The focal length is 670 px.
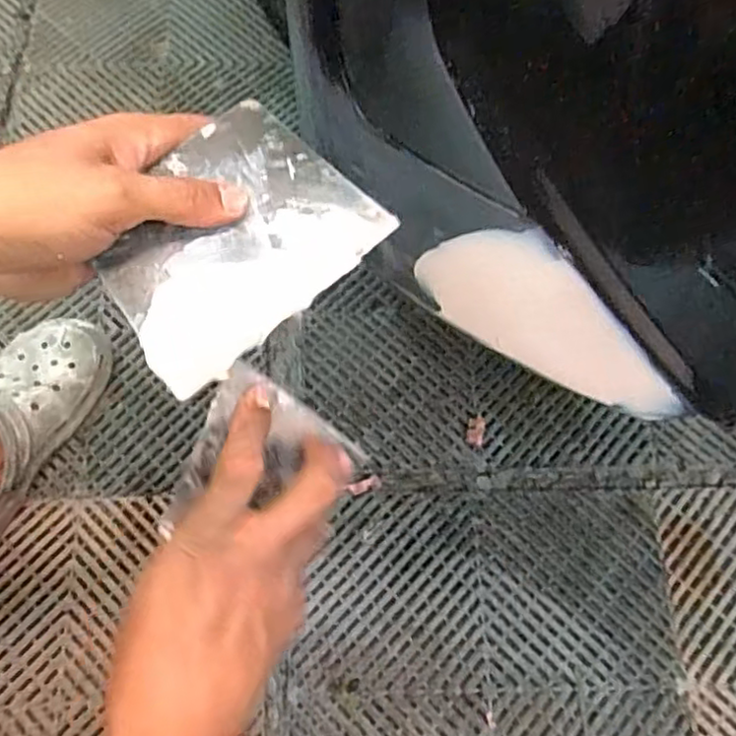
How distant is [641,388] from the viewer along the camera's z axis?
0.490 metres

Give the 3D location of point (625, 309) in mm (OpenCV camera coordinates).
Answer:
(176, -40, 462)

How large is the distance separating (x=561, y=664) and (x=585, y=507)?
166 mm

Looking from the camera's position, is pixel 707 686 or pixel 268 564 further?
pixel 707 686

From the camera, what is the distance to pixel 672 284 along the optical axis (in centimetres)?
44.2

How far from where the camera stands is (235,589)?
31.3 centimetres

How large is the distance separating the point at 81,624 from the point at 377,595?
0.305m

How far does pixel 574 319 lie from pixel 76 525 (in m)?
0.559

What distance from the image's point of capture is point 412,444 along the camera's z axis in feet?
2.528

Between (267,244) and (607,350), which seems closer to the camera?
(267,244)

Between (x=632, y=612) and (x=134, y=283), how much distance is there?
24.52 inches

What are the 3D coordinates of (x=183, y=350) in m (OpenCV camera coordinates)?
(-0.084, -0.008, 0.307)

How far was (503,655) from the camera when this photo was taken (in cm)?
68.1

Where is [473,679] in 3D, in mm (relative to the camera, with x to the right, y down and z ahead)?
(105, 311, 673)

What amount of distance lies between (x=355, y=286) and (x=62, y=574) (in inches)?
18.14

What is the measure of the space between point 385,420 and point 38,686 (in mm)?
445

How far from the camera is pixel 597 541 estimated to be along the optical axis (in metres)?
0.732

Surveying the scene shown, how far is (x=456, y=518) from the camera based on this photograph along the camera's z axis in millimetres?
739

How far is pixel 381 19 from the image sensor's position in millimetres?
382

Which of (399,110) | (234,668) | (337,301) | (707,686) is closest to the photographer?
(234,668)

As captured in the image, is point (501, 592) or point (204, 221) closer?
point (204, 221)

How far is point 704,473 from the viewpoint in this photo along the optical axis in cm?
76.4

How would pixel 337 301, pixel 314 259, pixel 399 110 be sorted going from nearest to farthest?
pixel 314 259 < pixel 399 110 < pixel 337 301
